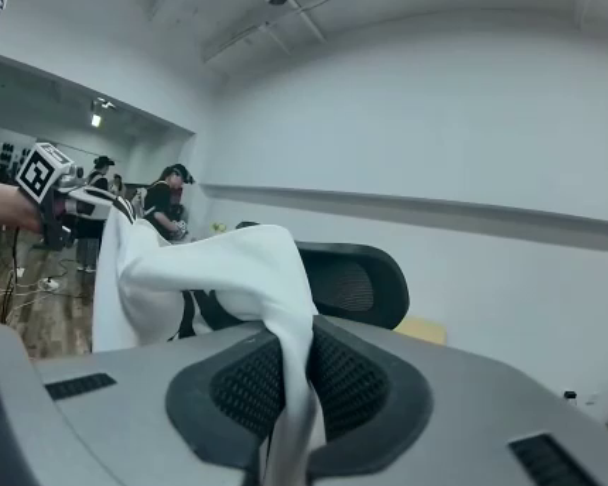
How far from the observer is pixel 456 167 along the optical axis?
1041 millimetres

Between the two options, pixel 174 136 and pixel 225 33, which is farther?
pixel 174 136

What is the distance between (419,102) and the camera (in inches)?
44.60

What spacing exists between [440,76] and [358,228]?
4.099 ft

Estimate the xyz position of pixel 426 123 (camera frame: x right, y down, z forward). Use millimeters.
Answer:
(795, -752, 1122)

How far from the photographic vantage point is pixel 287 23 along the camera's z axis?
144.6 centimetres

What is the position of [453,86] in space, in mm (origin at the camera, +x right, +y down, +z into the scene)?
(990, -999, 993)

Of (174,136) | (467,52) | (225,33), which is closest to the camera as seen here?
(467,52)

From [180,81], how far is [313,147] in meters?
2.135

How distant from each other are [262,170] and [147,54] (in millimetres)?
2100

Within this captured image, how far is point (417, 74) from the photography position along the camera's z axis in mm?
1119

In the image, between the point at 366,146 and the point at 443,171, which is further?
the point at 366,146

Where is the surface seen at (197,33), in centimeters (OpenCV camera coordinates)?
(-140.0, -257.8, 176.4)

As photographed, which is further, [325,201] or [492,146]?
[325,201]

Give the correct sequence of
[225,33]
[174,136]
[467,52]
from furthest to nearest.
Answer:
1. [174,136]
2. [225,33]
3. [467,52]

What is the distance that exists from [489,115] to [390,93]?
695mm

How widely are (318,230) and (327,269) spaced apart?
4.728 feet

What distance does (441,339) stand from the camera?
103.8 cm

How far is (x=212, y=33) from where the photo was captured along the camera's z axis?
1.777 m

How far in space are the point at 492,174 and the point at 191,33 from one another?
3.505 metres

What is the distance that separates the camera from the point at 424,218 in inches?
50.43

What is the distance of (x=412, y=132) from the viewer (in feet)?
3.860

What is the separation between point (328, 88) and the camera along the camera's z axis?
1.530 meters
